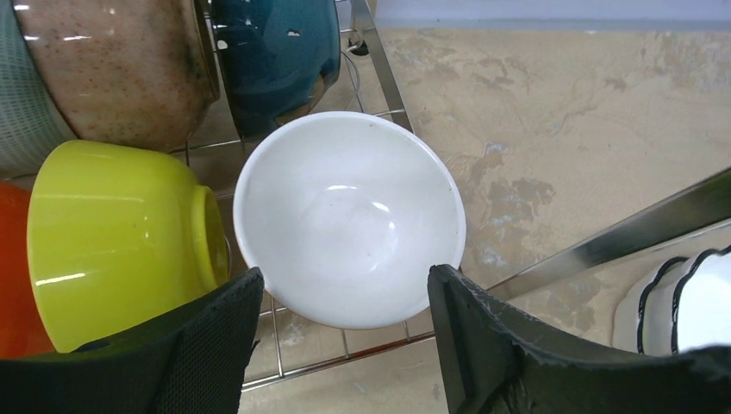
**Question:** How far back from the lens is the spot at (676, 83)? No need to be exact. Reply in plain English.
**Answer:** The camera sees the spot at (676, 83) at a depth of 38 centimeters.

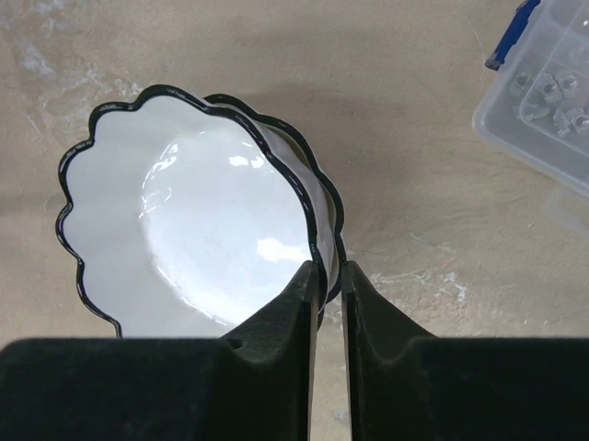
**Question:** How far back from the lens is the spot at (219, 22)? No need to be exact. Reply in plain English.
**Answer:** The camera sees the spot at (219, 22) at a depth of 22 centimeters.

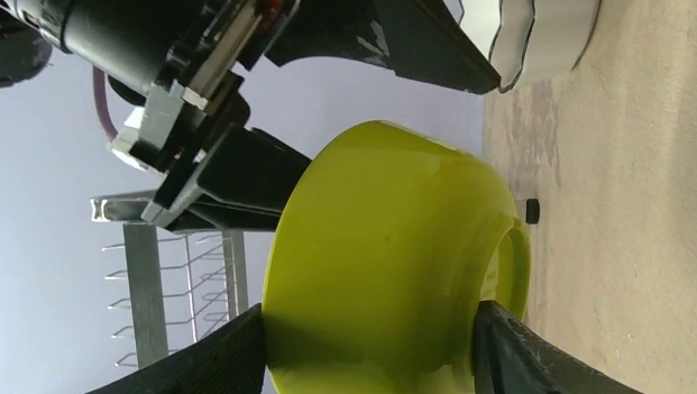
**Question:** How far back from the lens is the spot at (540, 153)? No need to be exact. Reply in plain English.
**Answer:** The camera sees the spot at (540, 153) at a depth of 40 centimeters.

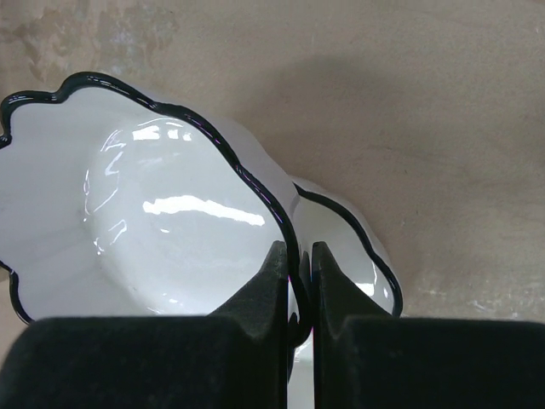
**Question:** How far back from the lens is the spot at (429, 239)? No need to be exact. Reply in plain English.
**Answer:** The camera sees the spot at (429, 239) at a depth of 18 centimeters.

